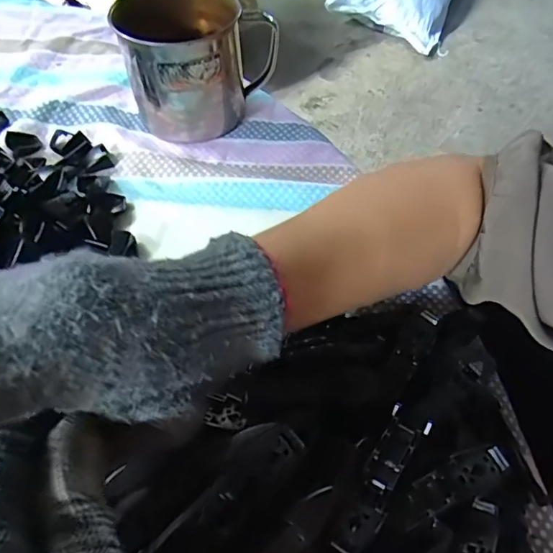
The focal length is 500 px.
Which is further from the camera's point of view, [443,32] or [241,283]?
[443,32]

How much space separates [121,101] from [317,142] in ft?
0.582

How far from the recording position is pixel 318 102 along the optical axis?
1.774 meters

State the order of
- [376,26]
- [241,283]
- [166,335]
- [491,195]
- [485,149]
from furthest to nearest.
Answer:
[376,26] → [485,149] → [491,195] → [241,283] → [166,335]

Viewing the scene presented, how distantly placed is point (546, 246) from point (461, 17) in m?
2.188

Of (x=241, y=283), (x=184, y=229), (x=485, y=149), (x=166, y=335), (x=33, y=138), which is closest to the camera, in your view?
(x=166, y=335)

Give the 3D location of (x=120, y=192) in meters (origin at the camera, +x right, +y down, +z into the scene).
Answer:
(-0.116, -0.063, 0.376)

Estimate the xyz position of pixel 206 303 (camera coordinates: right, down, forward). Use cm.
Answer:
(-2.5, 0.9, 17.7)

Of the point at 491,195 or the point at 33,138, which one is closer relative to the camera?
the point at 491,195

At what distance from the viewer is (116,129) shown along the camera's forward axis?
41.0cm

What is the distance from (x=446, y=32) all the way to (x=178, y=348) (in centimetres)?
222.0

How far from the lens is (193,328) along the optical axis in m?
0.172

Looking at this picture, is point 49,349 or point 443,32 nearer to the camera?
point 49,349

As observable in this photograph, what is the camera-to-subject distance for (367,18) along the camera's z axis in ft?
6.439

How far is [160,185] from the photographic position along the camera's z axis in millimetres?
376

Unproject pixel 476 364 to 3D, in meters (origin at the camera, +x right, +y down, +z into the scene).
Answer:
(0.103, 0.045, 0.254)

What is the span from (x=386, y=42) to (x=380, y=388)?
6.500 feet

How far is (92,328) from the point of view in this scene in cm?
14.9

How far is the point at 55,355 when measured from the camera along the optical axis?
0.466ft

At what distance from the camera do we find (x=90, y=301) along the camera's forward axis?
152 millimetres

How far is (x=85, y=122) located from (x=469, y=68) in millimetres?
1813

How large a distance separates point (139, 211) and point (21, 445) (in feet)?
0.744

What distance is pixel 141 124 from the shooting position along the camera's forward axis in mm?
420
